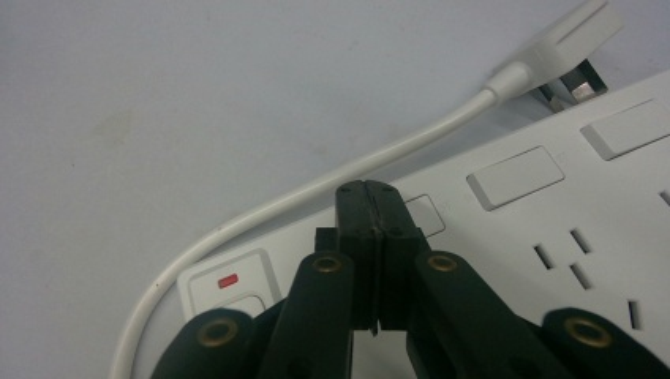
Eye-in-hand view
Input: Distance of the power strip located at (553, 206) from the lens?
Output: Roughly 11.1 centimetres from the viewpoint.
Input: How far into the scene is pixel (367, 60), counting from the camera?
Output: Estimated at 17.3 centimetres.
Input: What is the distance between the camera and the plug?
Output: The camera is 12.3 centimetres from the plug.
